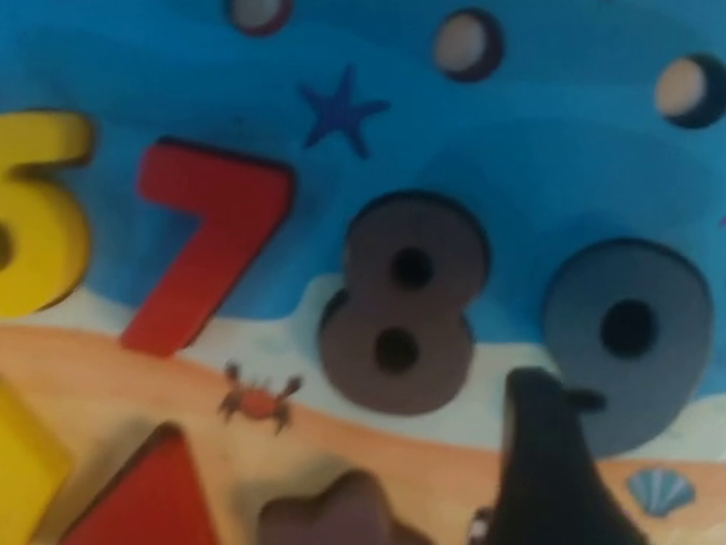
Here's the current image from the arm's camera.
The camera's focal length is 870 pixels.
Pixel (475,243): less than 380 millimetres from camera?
yes
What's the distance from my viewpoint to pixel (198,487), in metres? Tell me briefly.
Pixel (198,487) has a depth from the camera of 0.172 metres.
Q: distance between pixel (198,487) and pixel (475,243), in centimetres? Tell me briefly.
The segment joining pixel (198,487) and pixel (475,243) has a length of 7.3 centimetres.
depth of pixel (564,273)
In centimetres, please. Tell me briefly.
Pixel (564,273) has a depth from the camera of 15.5 centimetres.
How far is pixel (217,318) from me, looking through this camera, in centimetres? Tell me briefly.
Pixel (217,318) sits 16.8 centimetres from the camera.
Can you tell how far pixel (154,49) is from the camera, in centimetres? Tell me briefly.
Pixel (154,49) sits 16.2 centimetres from the camera.
